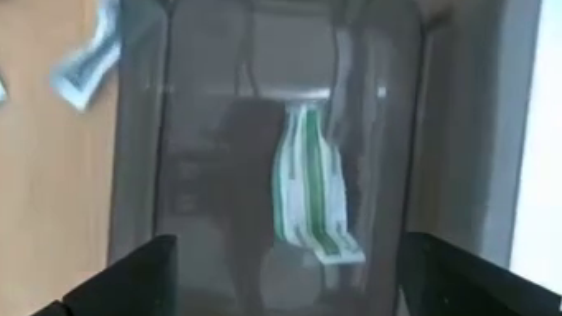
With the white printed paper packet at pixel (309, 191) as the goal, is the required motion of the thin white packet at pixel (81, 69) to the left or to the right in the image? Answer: Right
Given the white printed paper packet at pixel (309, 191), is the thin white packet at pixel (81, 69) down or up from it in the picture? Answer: Up
